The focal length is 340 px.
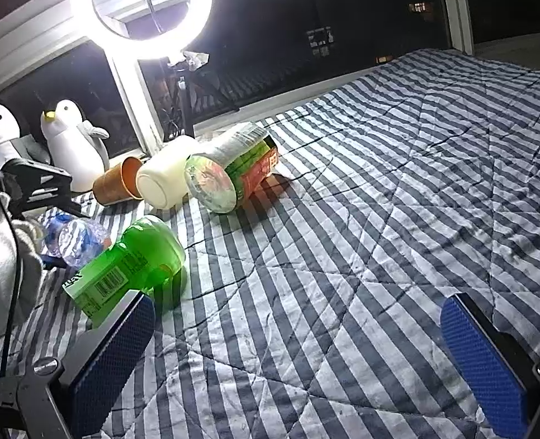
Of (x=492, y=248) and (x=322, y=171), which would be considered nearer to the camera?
(x=492, y=248)

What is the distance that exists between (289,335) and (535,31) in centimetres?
137.6

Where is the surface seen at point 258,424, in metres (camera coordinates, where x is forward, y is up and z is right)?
(0.195, -0.133, -0.010)

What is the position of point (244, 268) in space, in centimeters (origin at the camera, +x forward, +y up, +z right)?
(33.1, -4.8, -2.5)

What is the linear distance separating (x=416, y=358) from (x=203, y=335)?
0.17 metres

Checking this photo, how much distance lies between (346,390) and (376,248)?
0.14m

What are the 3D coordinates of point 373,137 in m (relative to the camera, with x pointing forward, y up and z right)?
(0.481, 0.119, 0.151)

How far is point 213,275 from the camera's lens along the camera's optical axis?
0.33 metres

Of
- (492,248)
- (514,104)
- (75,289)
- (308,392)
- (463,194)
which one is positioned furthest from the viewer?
(514,104)

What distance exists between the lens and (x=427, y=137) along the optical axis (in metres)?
0.43

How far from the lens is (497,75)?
0.48 metres

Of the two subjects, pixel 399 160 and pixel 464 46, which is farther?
pixel 464 46

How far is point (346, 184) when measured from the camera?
15.75 inches

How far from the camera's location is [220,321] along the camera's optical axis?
282 mm

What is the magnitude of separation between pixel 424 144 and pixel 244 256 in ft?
0.91

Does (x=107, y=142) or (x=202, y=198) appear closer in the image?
(x=202, y=198)

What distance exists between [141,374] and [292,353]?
0.421 feet

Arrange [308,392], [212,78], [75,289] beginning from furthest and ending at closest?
[212,78] → [75,289] → [308,392]

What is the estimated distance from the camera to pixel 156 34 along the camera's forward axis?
1.854ft

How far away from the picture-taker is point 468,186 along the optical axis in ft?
1.05

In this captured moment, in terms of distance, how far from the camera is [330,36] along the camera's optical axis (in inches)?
30.28

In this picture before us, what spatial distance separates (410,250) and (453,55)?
553mm

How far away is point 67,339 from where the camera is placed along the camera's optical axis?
0.31 meters
